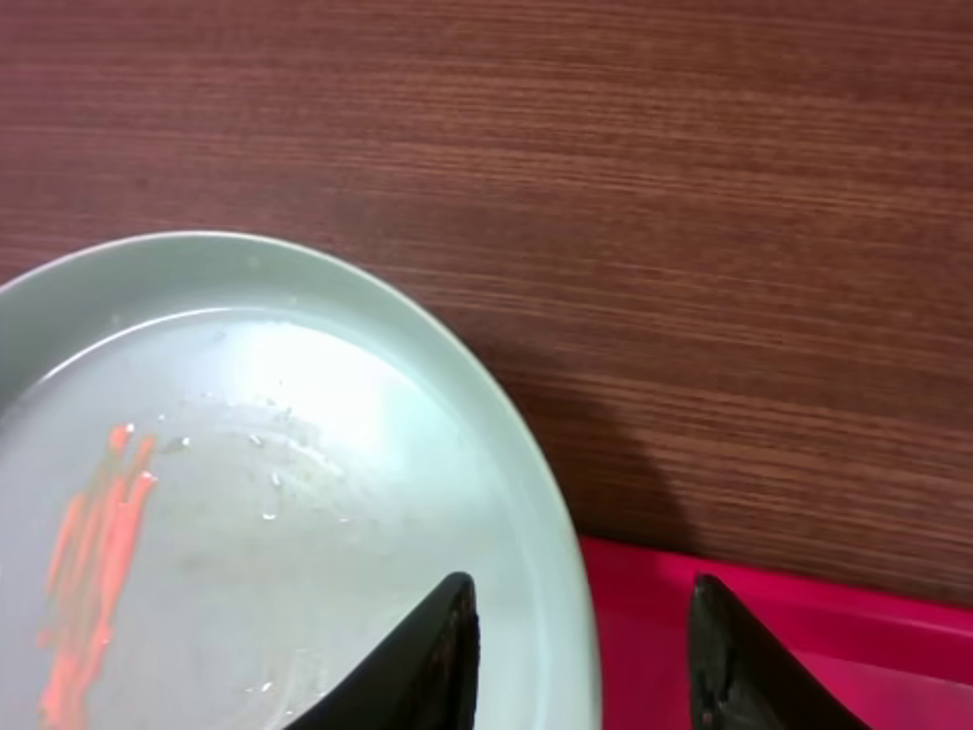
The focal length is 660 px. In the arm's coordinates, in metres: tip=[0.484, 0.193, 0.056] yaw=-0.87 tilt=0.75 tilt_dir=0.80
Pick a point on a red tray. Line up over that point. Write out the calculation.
Red tray: at (933, 668)
Going straight down, the gripper lands at: (593, 598)
Offset right in the image ≈ 0.070 m
Offset up in the image ≈ -0.015 m
Image right, in the arm's axes = (cos(yaw), sin(yaw)) = (cos(-0.87), sin(-0.87)) = (0.645, -0.764)
Image up, in the arm's axes = (-sin(yaw), cos(yaw)) = (0.764, 0.645)
Move = offset right · image right + offset up · image up = 0.070 · (0.645, -0.764) + (-0.015) · (0.764, 0.645) = (0.034, -0.063) m
New position = tip + move = (0.484, 0.193) + (0.034, -0.063) = (0.518, 0.130) m
Distance to move = √(0.034² + (-0.063)²) = 0.072 m
Lined up before moving (within 0.02 m)? 0.072 ≥ 0.02, so no
